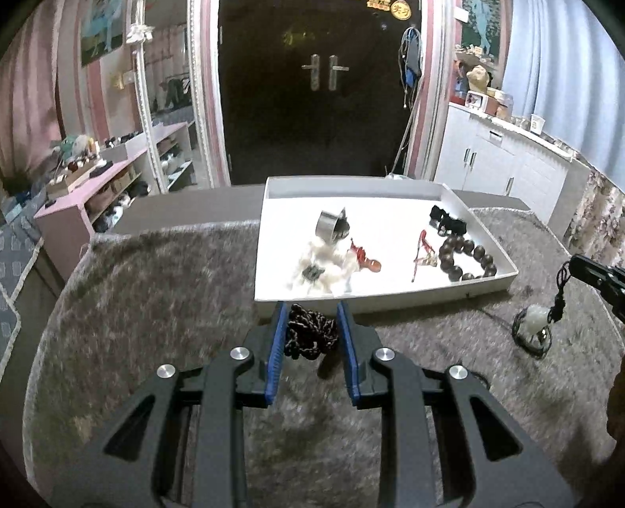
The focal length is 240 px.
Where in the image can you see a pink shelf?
[86,186]

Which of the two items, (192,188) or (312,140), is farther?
(192,188)

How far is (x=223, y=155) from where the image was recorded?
1.588 m

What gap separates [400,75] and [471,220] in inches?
65.81

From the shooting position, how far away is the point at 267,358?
0.261 ft

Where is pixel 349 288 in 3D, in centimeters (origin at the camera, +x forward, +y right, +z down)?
(26.3, 4.0, 3.7)

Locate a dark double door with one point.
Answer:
(320, 76)

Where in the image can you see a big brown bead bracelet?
(466,259)

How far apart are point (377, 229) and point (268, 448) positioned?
301mm

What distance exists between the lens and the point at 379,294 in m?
0.217

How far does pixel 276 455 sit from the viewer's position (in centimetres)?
13.6

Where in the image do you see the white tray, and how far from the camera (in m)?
(505, 278), 0.239 m

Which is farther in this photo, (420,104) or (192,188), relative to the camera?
(192,188)

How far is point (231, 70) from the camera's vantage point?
4.123ft

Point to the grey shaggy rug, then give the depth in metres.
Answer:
(153,297), 0.236 metres

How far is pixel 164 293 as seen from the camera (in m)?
0.242

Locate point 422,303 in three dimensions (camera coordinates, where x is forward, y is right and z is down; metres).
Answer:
(0.241, 0.118, 0.054)

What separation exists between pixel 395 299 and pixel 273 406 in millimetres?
150

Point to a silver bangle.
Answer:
(331,226)

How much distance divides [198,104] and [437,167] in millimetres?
1664

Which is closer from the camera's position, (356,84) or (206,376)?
(206,376)

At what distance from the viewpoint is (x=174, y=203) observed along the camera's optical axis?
0.402m

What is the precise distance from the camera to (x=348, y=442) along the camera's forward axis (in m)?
0.146
